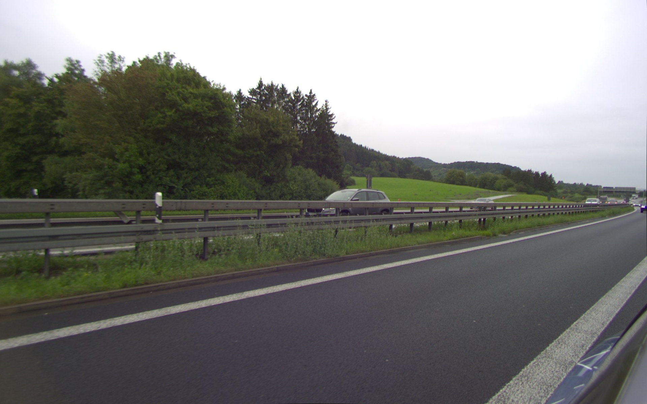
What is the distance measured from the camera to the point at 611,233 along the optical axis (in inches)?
595

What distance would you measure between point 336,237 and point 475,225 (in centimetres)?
1015

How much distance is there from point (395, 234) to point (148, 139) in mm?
17977

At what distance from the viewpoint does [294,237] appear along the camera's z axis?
7.58 metres

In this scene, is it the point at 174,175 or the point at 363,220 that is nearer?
the point at 363,220

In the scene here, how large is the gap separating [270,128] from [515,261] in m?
22.3

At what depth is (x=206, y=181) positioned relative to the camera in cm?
2427

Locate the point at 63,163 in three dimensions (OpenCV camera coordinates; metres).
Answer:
(-21.77, -2.88, 28.46)

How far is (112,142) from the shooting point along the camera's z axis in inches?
841

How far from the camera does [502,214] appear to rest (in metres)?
17.1

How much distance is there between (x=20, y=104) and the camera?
29.8m

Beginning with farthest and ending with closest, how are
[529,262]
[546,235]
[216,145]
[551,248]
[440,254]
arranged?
[216,145], [546,235], [551,248], [440,254], [529,262]

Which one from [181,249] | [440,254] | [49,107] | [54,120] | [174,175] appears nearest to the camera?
[181,249]

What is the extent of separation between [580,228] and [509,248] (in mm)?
11198

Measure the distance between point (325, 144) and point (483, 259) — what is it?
52865mm

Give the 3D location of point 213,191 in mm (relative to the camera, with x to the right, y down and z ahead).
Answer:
(-7643, -462, 24243)

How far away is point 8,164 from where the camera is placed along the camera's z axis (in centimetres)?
2890

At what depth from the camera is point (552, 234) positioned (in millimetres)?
14574

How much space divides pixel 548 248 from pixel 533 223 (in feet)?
28.6

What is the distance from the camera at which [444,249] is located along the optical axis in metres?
9.94

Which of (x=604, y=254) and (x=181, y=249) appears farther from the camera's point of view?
(x=604, y=254)

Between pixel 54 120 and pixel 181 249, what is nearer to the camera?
pixel 181 249

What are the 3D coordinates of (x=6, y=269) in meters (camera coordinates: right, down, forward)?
(-4.90, 1.07, 5.24)
